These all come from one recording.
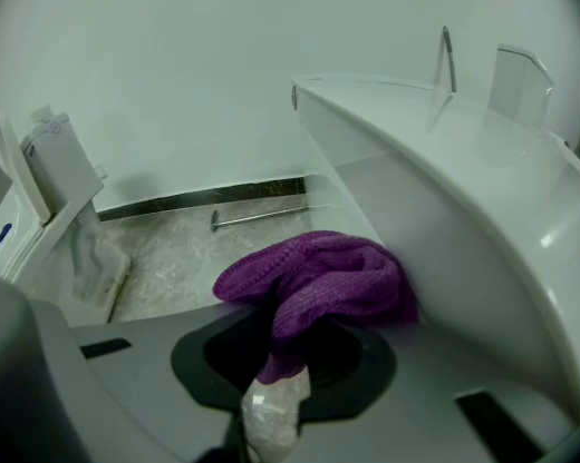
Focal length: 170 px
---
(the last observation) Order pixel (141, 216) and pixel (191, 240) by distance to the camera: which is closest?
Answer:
pixel (191, 240)
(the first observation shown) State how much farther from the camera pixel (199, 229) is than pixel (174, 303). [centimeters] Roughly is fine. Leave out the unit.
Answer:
24
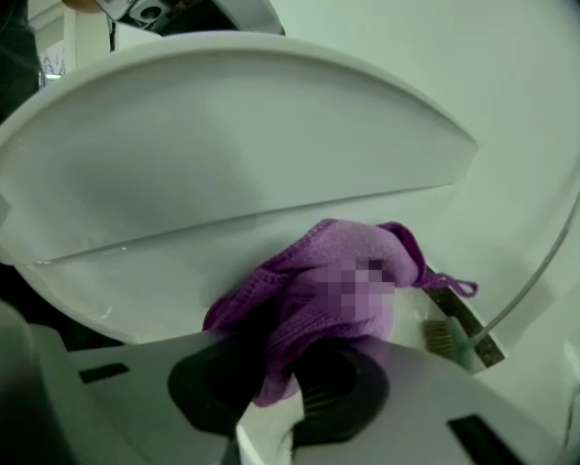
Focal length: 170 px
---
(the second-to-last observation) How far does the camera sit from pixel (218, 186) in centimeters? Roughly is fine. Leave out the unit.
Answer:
79
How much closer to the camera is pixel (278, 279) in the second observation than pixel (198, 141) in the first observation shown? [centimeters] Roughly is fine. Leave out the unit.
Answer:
53
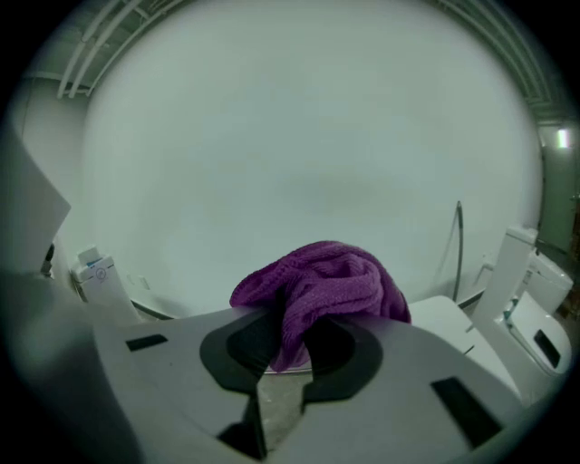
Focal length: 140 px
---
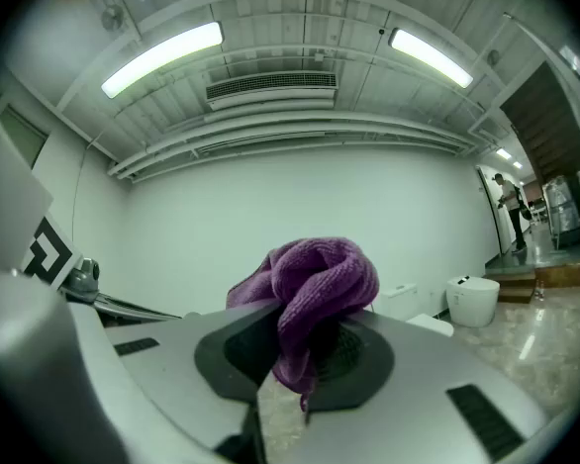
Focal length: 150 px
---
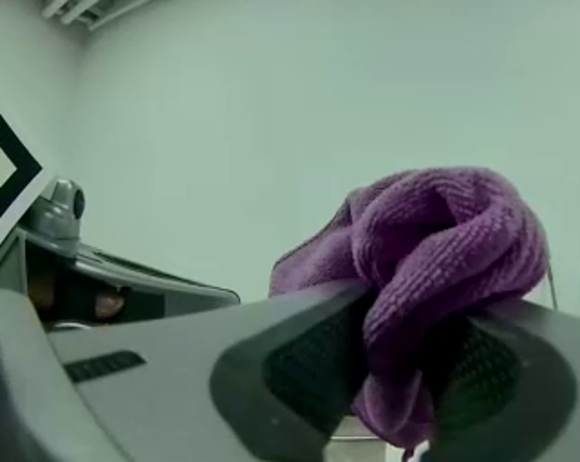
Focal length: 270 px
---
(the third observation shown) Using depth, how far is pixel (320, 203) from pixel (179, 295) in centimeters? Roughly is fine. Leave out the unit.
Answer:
90
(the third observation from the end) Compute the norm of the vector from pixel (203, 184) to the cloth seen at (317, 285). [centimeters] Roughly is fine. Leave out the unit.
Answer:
56
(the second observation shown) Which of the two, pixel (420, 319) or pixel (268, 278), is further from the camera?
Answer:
pixel (420, 319)
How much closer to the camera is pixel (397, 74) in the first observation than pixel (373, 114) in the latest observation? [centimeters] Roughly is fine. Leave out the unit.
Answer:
69
